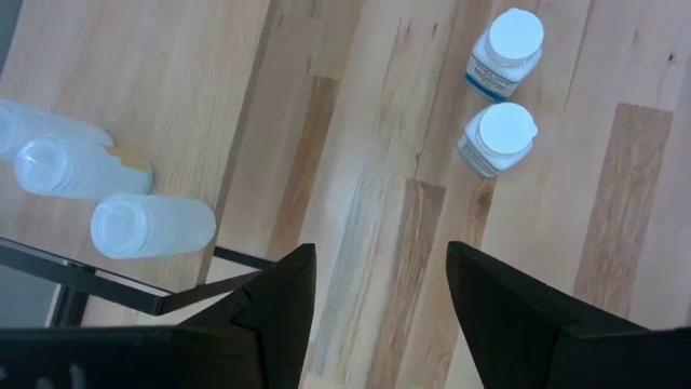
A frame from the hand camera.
Question: If the image were cropped to keep only x >= width / 2, would the white cap @ 507,124 be cut out?
Answer: No.

Question: From the camera's view, which side of the white cap @ 507,124, right or left, is nearer to the gripper?
Answer: Left.

